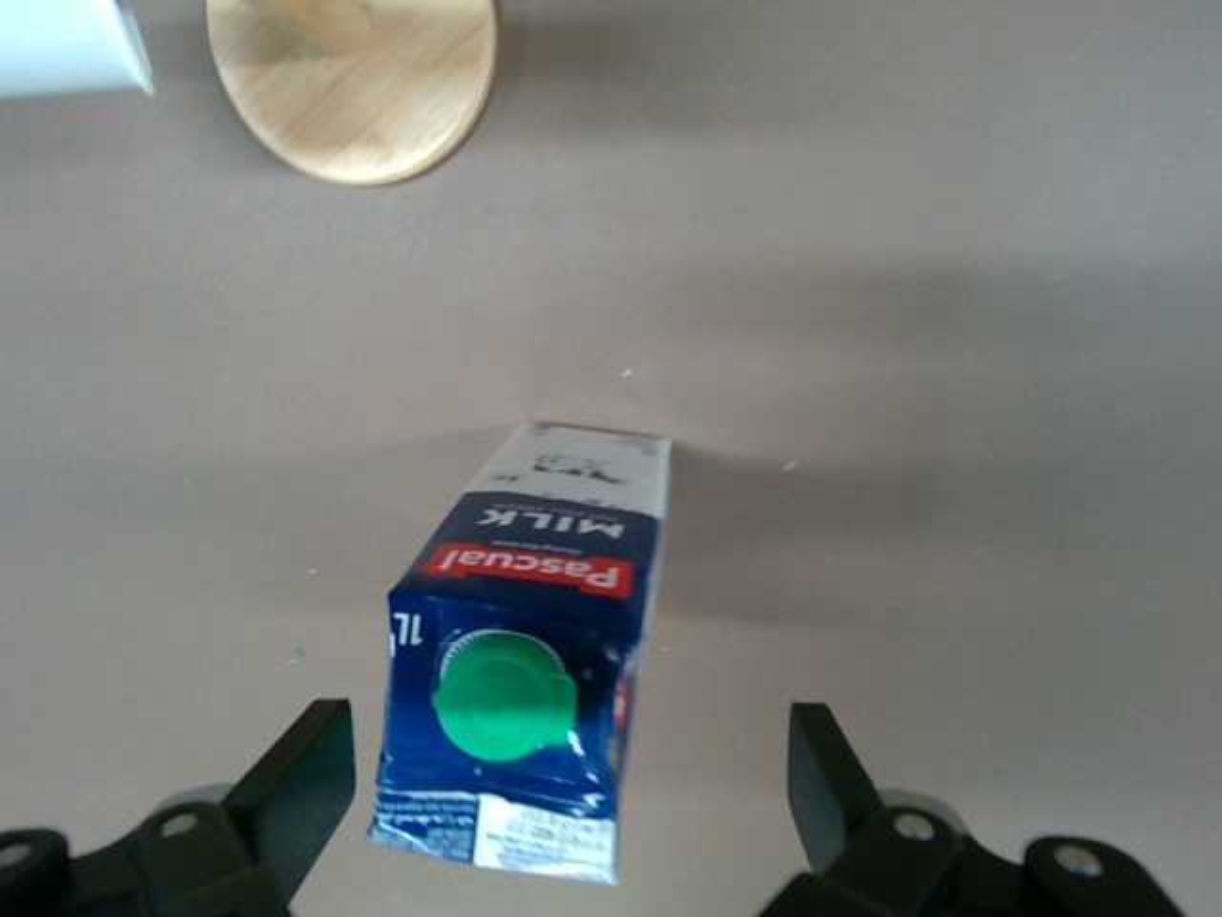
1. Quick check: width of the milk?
65 millimeters
